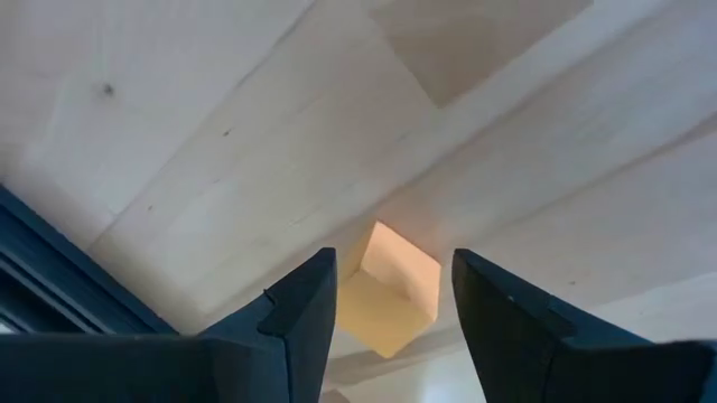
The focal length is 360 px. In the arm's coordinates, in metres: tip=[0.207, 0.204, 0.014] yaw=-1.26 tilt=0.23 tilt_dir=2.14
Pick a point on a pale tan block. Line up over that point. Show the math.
Pale tan block: pixel (385, 293)
Going straight down, the gripper lands at: (403, 239)
Error right in the image: about -0.003 m
Error up in the image: about -0.009 m
Image right, in the arm's axes = (cos(yaw), sin(yaw)) = (cos(-1.26), sin(-1.26)) = (0.306, -0.952)
Image up, in the arm's axes = (-sin(yaw), cos(yaw)) = (0.952, 0.306)
Move = error right * image right + error up * image up = -0.003 * (0.306, -0.952) + (-0.009) * (0.952, 0.306) = (-0.009, 0.000) m
Target = tip + move = (0.207, 0.204) + (-0.009, 0.000) = (0.198, 0.204) m
Length of the move = sqrt((-0.009)^2 + 0.000^2) = 0.009 m
Lined up before moving (within 0.02 m)? 0.009 < 0.02, so yes
